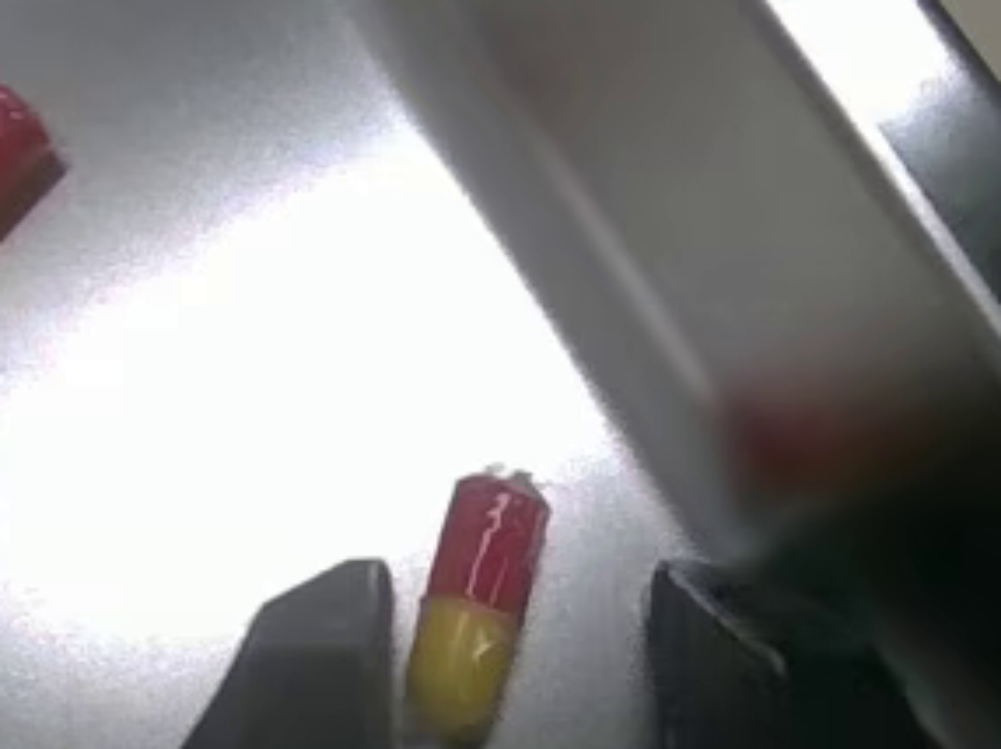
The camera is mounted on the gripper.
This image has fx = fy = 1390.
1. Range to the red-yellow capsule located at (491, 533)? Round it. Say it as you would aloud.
Ten centimetres.
